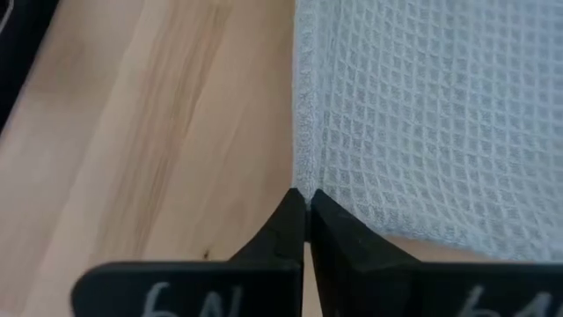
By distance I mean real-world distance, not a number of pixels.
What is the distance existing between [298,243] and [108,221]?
0.411 feet

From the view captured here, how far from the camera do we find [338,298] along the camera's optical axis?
2.96 inches

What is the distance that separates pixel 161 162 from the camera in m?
0.151

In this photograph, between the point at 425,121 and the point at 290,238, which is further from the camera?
the point at 425,121

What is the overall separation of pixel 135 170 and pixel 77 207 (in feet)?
0.117

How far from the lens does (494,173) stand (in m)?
0.146

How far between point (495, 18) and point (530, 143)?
0.070m

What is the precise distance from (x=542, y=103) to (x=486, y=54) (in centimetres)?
3.8

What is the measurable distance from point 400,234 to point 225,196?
0.290ft

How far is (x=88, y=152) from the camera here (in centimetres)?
15.3

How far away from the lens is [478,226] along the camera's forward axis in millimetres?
141

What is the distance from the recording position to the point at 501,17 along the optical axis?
15.4 centimetres

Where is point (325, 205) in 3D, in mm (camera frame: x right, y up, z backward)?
(14, -14, -89)

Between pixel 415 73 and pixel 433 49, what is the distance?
0.017 meters

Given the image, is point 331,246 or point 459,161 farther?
point 459,161

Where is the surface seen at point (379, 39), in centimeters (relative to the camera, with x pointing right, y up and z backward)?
(5.3, 6.4, -15.1)

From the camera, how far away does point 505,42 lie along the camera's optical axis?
0.503 ft

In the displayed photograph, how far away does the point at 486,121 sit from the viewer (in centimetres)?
15.0

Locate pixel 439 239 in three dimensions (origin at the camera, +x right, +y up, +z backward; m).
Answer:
(0.078, -0.039, -0.138)

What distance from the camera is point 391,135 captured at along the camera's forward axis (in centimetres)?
14.6

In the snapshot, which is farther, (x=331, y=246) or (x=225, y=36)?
(x=225, y=36)
